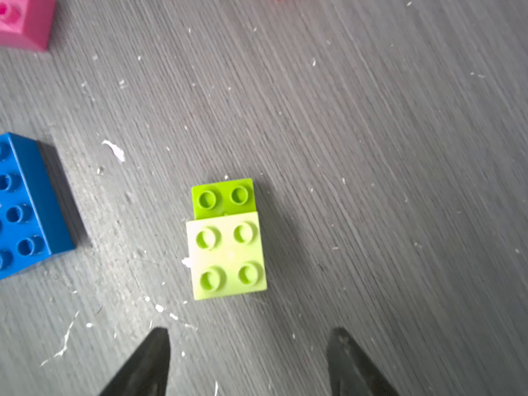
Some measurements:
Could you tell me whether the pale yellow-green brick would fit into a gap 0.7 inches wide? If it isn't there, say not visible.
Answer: No.
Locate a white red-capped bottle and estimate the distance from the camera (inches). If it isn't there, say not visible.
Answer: not visible
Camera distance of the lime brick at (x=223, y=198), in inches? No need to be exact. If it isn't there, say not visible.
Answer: 6 inches.
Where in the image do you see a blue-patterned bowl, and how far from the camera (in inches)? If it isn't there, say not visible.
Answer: not visible
